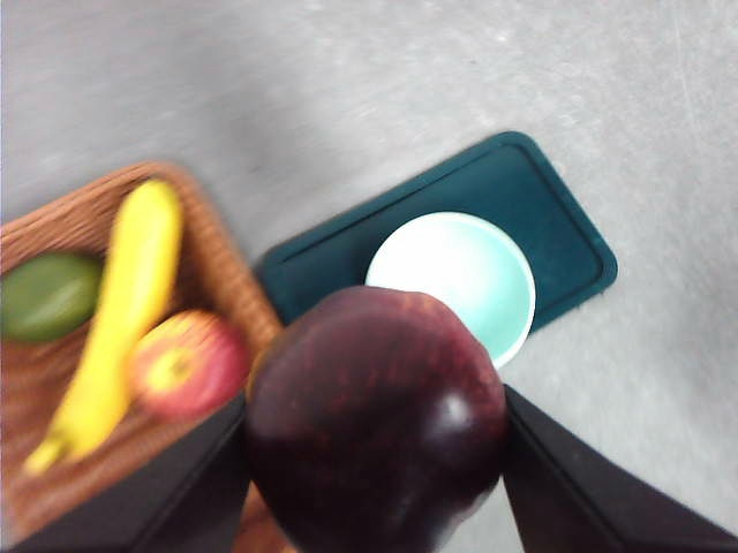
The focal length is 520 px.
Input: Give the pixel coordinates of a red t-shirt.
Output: I don't see any red t-shirt in this image.
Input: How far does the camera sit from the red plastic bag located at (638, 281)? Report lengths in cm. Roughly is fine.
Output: I can't spot any red plastic bag.
